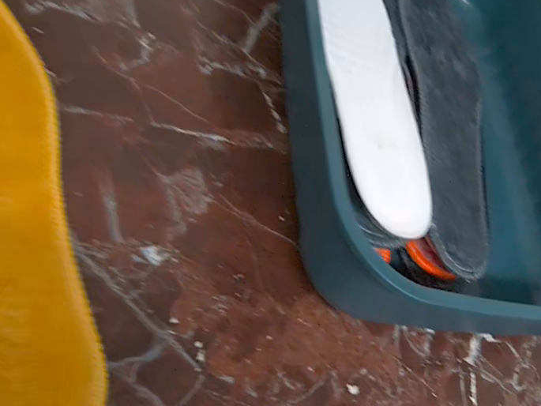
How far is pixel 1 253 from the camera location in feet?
0.787

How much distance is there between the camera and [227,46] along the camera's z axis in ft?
1.181

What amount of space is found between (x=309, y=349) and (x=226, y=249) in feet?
0.220

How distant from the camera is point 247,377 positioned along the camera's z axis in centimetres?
26.0

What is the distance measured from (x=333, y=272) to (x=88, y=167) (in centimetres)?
12.8

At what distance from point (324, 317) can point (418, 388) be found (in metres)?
0.072

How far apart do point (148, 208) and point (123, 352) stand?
0.071 metres

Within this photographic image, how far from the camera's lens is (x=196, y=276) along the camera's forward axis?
276mm

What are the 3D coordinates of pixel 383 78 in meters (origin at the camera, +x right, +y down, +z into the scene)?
(0.073, -0.072, 0.337)

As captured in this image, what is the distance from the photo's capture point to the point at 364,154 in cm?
28.9

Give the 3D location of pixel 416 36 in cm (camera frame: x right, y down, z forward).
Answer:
(10.7, -11.0, 38.2)

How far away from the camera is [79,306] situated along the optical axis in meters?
0.241

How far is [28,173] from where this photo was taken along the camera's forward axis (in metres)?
0.261

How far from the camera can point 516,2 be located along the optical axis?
47.2 cm

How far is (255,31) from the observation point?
1.241 feet

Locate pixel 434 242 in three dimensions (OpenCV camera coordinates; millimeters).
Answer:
(99, 22, 305)

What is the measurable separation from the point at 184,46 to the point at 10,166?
0.420 feet

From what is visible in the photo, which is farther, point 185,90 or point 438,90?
point 438,90

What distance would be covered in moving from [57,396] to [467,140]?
0.944 ft
